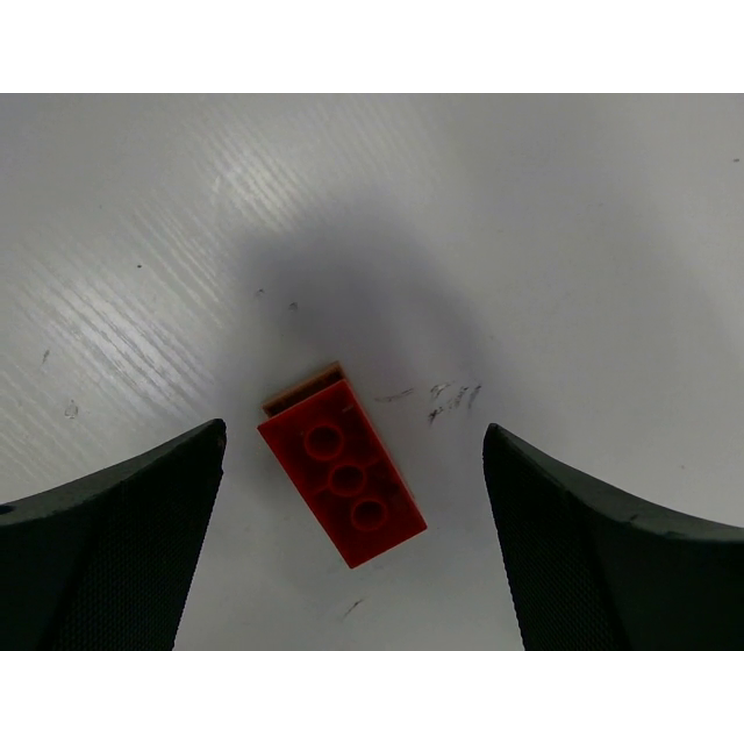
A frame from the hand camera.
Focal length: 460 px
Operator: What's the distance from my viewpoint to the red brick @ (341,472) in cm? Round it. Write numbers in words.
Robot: fifteen centimetres
